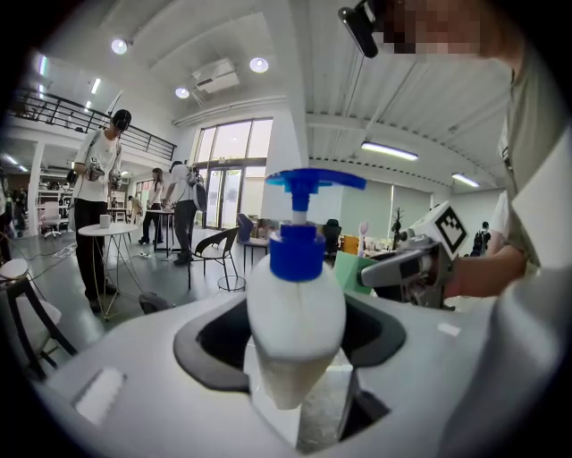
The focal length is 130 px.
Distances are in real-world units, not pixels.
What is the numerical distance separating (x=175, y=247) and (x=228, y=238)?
173.6 centimetres

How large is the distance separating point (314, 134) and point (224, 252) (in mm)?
2768

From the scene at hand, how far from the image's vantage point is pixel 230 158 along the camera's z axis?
4.375 metres

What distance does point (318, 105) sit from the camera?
64.07 inches

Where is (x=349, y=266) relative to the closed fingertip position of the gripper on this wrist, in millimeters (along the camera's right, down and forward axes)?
(69, -4, 50)

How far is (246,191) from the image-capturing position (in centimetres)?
439.9

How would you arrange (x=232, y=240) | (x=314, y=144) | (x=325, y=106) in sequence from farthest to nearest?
(x=314, y=144), (x=325, y=106), (x=232, y=240)

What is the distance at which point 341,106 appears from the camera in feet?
5.114

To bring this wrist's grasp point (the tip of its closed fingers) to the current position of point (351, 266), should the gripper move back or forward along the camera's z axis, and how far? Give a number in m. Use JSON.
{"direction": "forward", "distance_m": 0.048}

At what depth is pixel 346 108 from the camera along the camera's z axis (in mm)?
1557

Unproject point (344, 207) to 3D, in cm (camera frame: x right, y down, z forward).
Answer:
(166.8, -61.6, 388.8)

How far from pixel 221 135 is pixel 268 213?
3849 millimetres

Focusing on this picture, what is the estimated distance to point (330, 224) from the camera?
3.717m

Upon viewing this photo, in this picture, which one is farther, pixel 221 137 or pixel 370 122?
pixel 221 137

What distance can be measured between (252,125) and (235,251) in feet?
14.854

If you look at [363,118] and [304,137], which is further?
[304,137]

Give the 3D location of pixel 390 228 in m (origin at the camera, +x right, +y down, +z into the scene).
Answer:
(3.212, 0.035, 3.729)

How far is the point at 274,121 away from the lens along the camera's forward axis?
3.859m

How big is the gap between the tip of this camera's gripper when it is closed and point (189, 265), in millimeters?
1504

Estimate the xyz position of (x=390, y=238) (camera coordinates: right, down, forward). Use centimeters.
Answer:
(323.8, 35.2, 375.2)

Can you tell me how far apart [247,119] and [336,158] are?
3.683 meters

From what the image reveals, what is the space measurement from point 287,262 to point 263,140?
5216 millimetres

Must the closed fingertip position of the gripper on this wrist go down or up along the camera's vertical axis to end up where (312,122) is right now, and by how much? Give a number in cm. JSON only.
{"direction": "up", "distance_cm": 174.8}

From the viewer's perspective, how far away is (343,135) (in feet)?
7.623

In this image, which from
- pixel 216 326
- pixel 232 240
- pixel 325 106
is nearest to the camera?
pixel 216 326

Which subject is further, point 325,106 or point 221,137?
point 221,137

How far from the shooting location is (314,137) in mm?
2591
